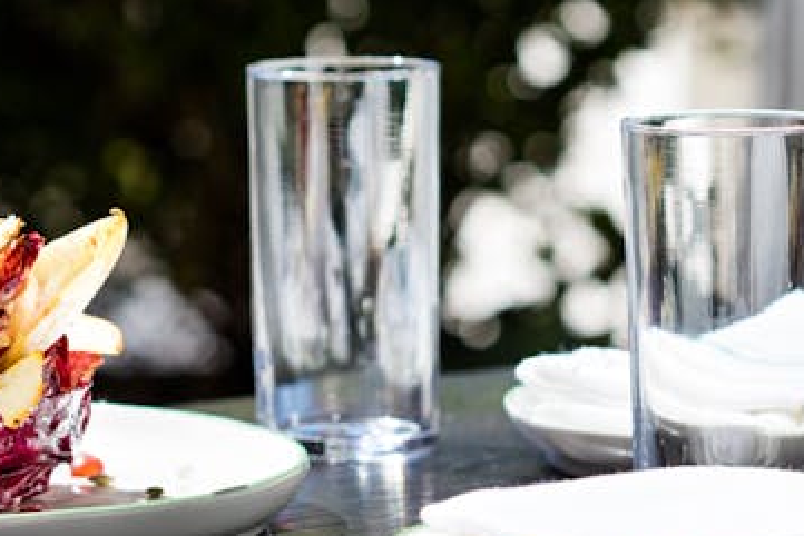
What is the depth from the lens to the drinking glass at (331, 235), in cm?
209.3
